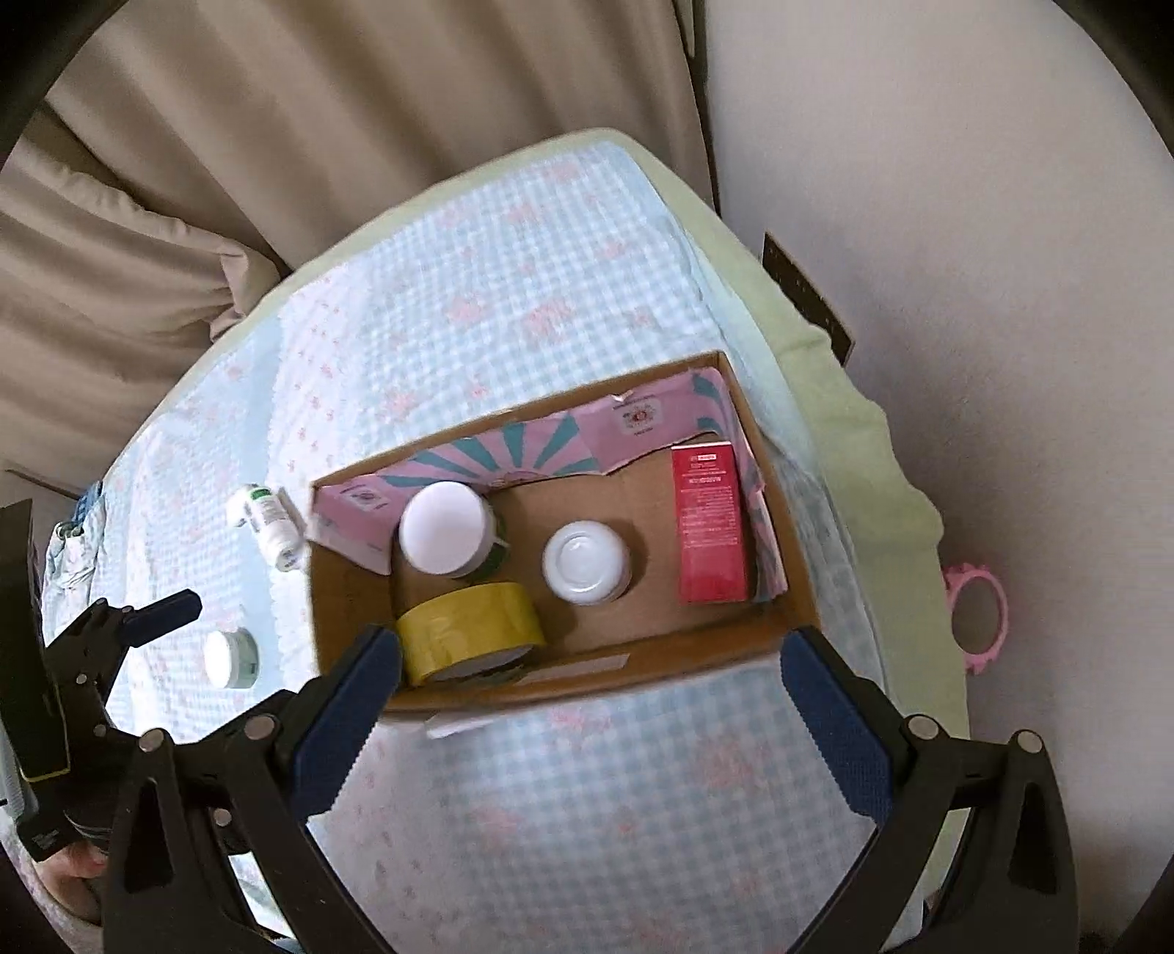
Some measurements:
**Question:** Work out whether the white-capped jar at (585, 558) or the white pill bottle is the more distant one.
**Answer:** the white pill bottle

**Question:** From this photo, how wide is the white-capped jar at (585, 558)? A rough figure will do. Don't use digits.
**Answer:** two inches

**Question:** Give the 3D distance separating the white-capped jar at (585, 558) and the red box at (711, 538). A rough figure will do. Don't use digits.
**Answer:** three inches

